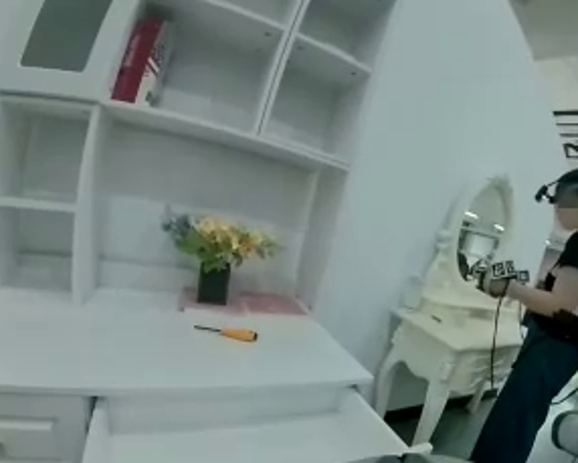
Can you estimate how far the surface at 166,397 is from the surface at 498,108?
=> Approximately 1932 mm
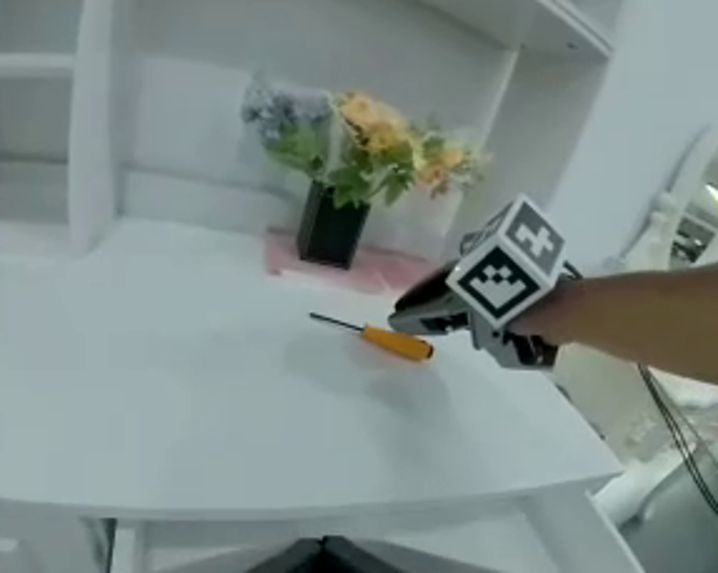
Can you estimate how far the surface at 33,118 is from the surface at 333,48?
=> Approximately 541 mm
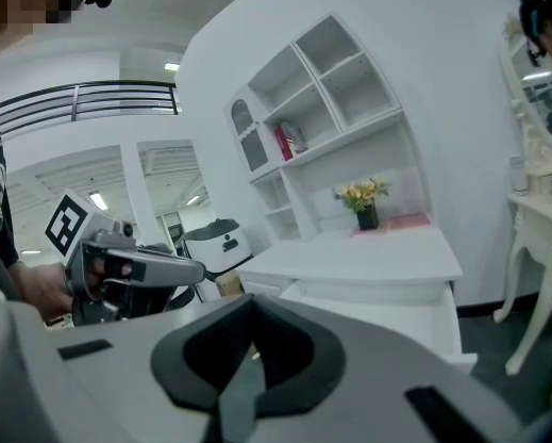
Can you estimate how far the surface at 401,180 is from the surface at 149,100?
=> Approximately 3295 mm
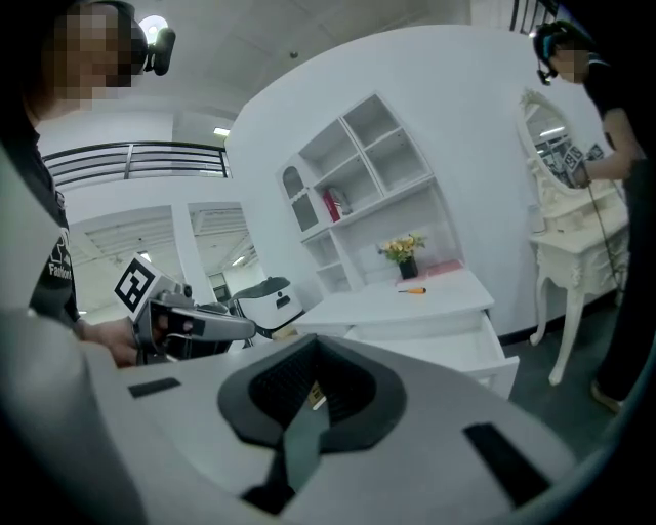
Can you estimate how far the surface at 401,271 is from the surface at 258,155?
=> Approximately 2053 mm
